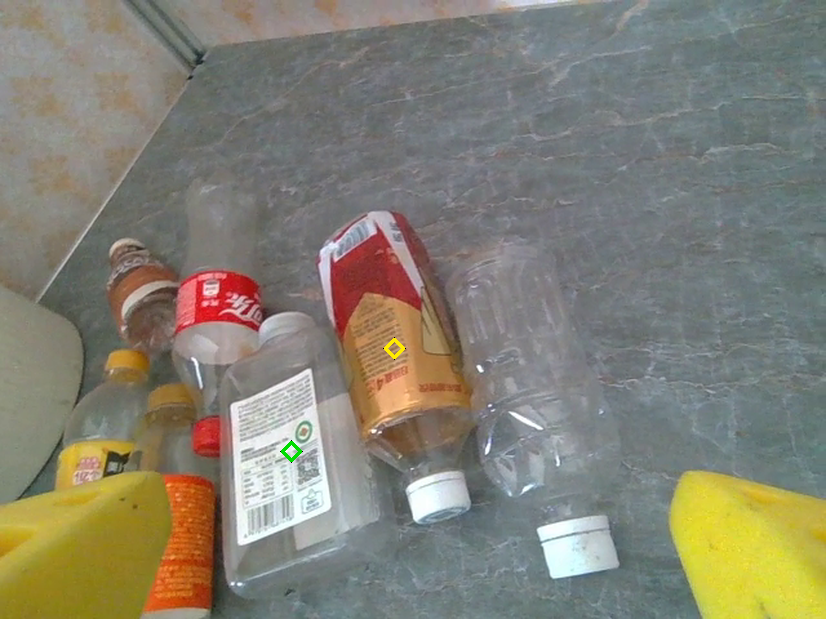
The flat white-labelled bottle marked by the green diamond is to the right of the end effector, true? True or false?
False
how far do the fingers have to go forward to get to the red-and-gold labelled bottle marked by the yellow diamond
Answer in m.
0.16 meters
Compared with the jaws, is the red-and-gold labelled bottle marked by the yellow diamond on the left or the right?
Left
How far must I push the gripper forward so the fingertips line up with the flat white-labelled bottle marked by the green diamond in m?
0.15 meters
